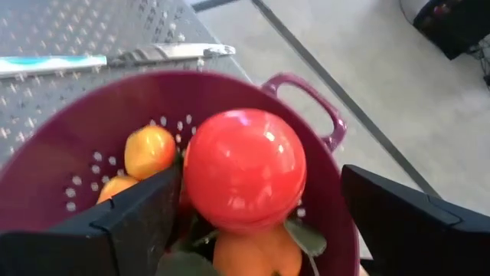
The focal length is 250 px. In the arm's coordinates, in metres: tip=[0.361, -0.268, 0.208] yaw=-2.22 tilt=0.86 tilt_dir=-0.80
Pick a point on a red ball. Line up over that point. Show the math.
Red ball: pixel (245, 169)
Spot straight below the gripper: (267, 179)
Gap right in the picture: about -0.012 m
Gap up in the picture: about -0.002 m
Picture right, in the arm's axes = (cos(yaw), sin(yaw)) = (cos(-2.22), sin(-2.22)) = (-0.605, -0.797)
Picture up, in the arm's axes = (-sin(yaw), cos(yaw)) = (0.797, -0.605)
Move = gap right * picture right + gap up * picture up = -0.012 * (-0.605, -0.797) + (-0.002) * (0.797, -0.605) = (0.006, 0.011) m
Goal = tip + move = (0.361, -0.268) + (0.006, 0.011) = (0.367, -0.257) m
Length of the move = sqrt(0.006^2 + 0.011^2) = 0.013 m
Lined up before moving (within 0.02 m)? 0.013 < 0.02, so yes
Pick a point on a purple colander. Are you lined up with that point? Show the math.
Purple colander: pixel (46, 192)
Spot straight below the gripper: (267, 179)
Gap right in the picture: about -0.096 m
Gap up in the picture: about -0.005 m
Picture right, in the arm's axes = (cos(yaw), sin(yaw)) = (cos(-2.22), sin(-2.22)) = (-0.605, -0.797)
Picture up, in the arm's axes = (-sin(yaw), cos(yaw)) = (0.797, -0.605)
Move = gap right * picture right + gap up * picture up = -0.096 * (-0.605, -0.797) + (-0.005) * (0.797, -0.605) = (0.054, 0.080) m
Goal = tip + move = (0.361, -0.268) + (0.054, 0.080) = (0.415, -0.188) m
Length of the move = sqrt(0.054^2 + 0.080^2) = 0.097 m
Lined up (within 0.02 m)? 0.097 >= 0.02, so no
